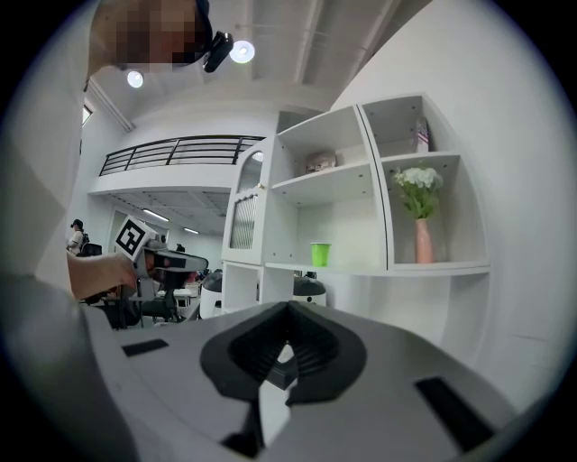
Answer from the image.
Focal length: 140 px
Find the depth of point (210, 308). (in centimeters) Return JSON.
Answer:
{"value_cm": 103.2}
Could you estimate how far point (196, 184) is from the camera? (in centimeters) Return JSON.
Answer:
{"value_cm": 201.6}
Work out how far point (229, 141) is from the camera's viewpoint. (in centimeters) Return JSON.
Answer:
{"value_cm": 244.8}
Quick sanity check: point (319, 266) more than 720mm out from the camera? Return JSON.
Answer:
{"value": false}
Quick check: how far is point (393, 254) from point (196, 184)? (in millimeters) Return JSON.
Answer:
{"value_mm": 2694}
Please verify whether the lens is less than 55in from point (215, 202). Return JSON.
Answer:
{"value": false}
